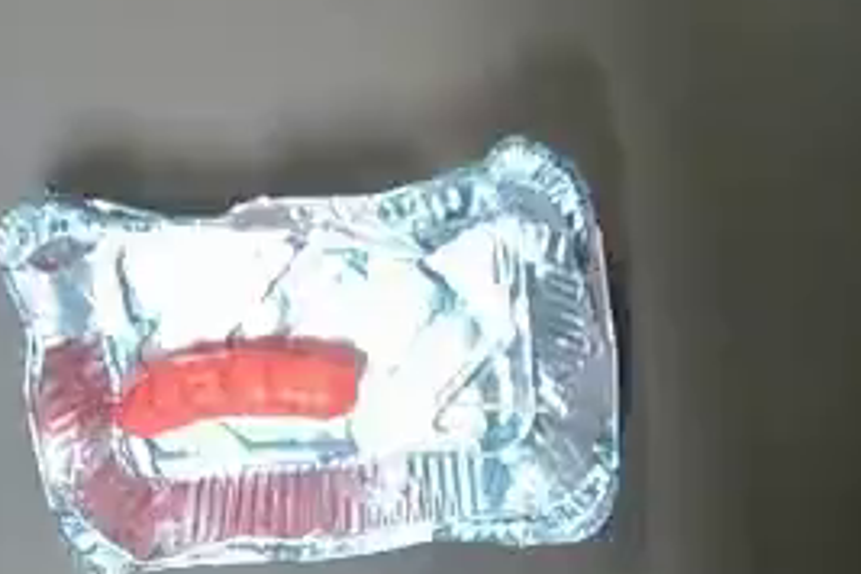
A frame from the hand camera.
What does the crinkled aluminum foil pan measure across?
5.6 inches.

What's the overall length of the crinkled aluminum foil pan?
8.9 inches.

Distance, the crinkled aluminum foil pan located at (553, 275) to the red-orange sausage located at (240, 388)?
5.2 inches.

